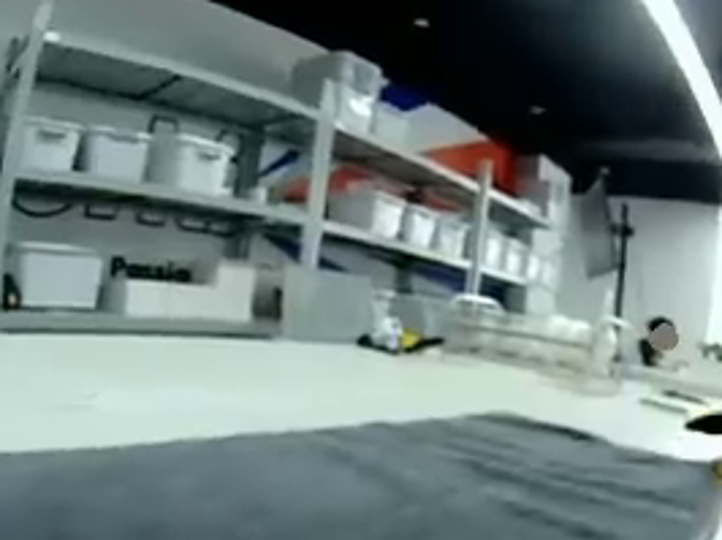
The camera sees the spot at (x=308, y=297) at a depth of nine feet.
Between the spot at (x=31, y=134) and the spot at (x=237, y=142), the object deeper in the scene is the spot at (x=237, y=142).
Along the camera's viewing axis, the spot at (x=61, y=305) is seven feet out.
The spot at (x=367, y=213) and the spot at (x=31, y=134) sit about six feet from each other.
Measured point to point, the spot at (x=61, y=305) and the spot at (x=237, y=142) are five feet apart.
